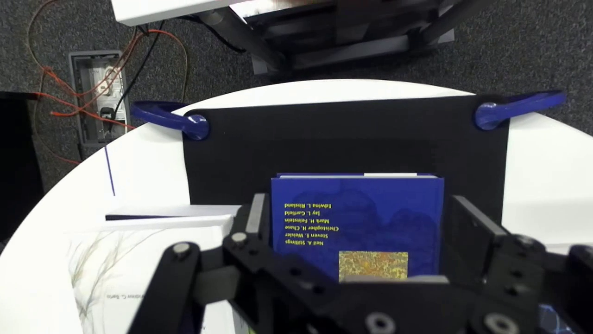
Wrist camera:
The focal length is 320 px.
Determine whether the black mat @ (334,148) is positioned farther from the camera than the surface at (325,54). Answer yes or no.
No
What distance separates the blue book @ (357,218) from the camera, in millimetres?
Depth: 344mm.
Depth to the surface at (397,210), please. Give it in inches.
Estimated at 13.3in.
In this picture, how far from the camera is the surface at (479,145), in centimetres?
The camera is 35.0cm from the surface at (479,145).
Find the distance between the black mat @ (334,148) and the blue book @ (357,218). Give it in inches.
Best guess: 3.3in.
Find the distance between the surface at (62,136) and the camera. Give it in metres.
It's 1.220m away.
